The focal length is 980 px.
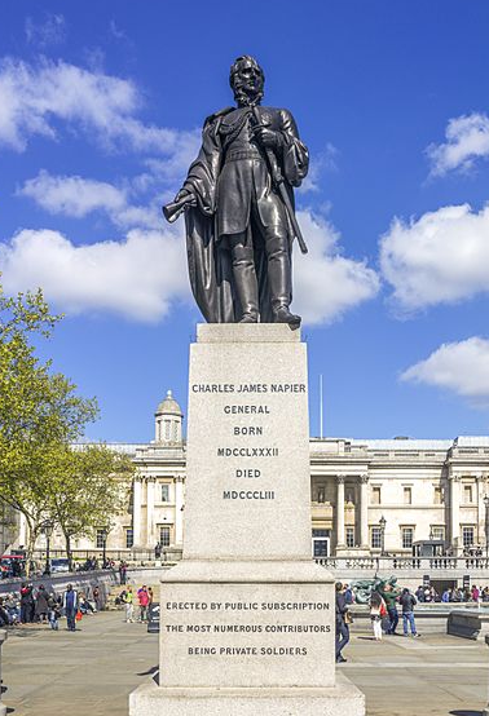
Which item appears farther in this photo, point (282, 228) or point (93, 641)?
point (93, 641)

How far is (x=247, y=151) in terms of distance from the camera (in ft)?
35.8

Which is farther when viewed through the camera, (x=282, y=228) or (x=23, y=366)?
(x=23, y=366)

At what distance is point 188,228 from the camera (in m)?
11.1

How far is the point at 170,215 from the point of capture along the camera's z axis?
10718mm

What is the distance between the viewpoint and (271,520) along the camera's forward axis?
388 inches

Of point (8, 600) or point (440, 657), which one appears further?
point (8, 600)

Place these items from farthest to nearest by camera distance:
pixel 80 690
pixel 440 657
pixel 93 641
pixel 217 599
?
pixel 93 641 → pixel 440 657 → pixel 80 690 → pixel 217 599

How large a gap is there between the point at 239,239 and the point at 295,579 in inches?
149

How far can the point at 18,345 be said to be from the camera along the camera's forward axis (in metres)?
32.6

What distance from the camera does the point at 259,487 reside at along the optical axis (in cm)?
993

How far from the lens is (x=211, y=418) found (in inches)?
398

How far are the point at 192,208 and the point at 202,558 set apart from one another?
3886 mm

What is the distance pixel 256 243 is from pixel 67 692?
7399mm

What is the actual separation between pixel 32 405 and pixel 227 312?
23086mm

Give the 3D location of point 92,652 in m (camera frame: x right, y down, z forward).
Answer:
(-3.64, 7.04, 23.42)

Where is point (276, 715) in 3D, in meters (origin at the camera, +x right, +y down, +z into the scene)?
(0.29, 3.24, 8.86)

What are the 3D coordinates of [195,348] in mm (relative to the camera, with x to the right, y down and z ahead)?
(-510, -102, 10332)

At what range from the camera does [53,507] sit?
5702cm

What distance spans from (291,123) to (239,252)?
159 centimetres

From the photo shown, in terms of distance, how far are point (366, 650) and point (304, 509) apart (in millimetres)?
15919

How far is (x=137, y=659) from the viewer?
20.7 metres

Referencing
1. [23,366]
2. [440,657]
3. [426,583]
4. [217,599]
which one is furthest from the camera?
[426,583]
